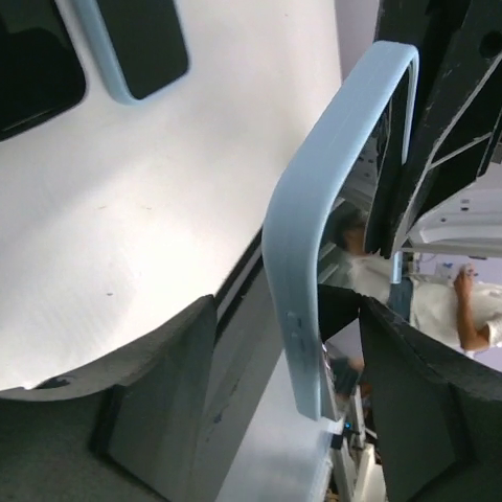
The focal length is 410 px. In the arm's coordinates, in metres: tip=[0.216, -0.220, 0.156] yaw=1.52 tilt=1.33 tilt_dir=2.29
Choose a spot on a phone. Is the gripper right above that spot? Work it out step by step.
Phone: at (136, 37)
Spot straight below the gripper: (5, 283)
Gap right in the image ≈ 0.079 m
Gap up in the image ≈ 0.137 m
Image right, in the arm's axes = (cos(yaw), sin(yaw)) = (cos(1.52), sin(1.52)) = (0.051, 0.999)
Image up, in the arm's axes = (-sin(yaw), cos(yaw)) = (-0.999, 0.051)
Move = gap right × image right + gap up × image up = 0.079 × (0.051, 0.999) + 0.137 × (-0.999, 0.051) = (-0.133, 0.086) m
New position = tip + move = (0.216, -0.220) + (-0.133, 0.086) = (0.083, -0.134) m
Distance to move = √((-0.133)² + 0.086²) = 0.158 m
Lined up (within 0.02 m)? 0.158 ≥ 0.02, so no
